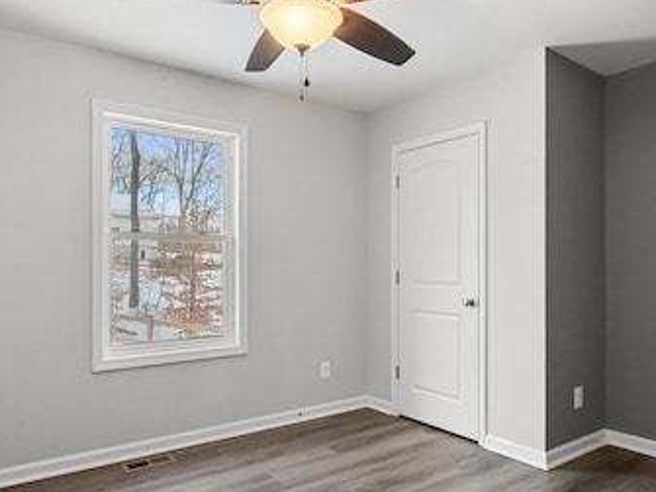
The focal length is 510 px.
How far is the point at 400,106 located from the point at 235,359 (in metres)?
2.34

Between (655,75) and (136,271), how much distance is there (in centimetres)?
358

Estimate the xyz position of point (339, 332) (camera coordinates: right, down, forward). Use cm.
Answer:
(10, 72, 421)

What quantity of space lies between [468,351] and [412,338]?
1.88ft

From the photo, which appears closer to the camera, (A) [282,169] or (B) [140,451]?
(B) [140,451]

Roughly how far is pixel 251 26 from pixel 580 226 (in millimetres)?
2361

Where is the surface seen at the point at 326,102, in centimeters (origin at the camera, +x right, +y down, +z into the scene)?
(-1, -113, 418)

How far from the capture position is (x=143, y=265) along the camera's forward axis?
3.44 meters

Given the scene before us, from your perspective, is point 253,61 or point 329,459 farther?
point 329,459

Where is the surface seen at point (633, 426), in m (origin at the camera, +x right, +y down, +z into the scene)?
(2.02, 1.20, 3.29)

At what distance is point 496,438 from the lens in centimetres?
327

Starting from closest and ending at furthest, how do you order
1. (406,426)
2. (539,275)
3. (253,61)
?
(253,61) → (539,275) → (406,426)

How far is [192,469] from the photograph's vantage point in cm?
300

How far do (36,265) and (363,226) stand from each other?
2435 millimetres

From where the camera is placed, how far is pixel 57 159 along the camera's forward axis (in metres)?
3.07

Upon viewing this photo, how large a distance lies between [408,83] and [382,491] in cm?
269

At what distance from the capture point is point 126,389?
322cm

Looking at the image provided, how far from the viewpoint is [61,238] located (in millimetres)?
3059

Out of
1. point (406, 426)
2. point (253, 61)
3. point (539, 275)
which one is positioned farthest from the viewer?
point (406, 426)

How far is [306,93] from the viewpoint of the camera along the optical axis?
13.1 ft

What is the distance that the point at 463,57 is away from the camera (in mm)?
3265

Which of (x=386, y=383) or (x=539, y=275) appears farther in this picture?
(x=386, y=383)

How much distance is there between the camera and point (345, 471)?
2.96 metres
